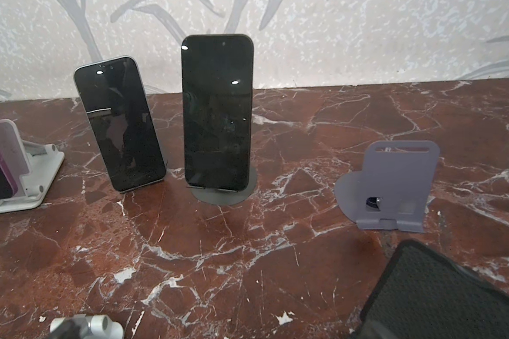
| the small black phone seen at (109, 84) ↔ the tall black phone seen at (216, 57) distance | 5.2 inches |
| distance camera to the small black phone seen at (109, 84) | 13.2 inches |
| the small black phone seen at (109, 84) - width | 2.7 inches |
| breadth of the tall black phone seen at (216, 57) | 2.7 inches |
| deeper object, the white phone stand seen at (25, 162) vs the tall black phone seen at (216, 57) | The white phone stand |
